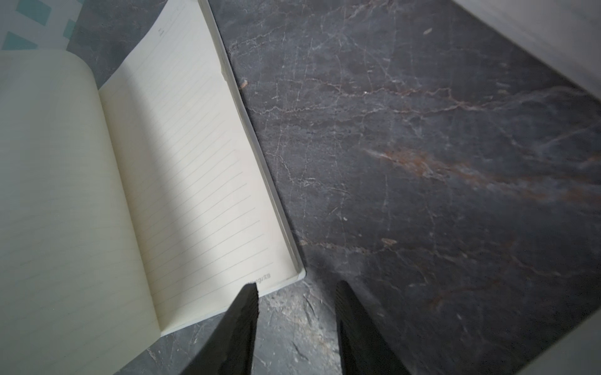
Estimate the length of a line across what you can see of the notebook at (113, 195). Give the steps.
Physical size ≈ 25.4 cm
Endpoints: (70, 53), (158, 338)
Size in the image = sqrt((158 - 70)^2 + (338 - 53)^2) = 298 px
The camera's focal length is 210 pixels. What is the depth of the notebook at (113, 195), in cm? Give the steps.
Depth = focal length * physical size / size in the image = 210 * 25.4 / 298 = 17.9 cm
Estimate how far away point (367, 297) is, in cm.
10.6
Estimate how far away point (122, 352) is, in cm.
13.6
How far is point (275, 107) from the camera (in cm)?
14.5
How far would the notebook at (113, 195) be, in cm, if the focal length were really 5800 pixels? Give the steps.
Depth = focal length * physical size / size in the image = 5800 * 25.4 / 298 = 494.4 cm
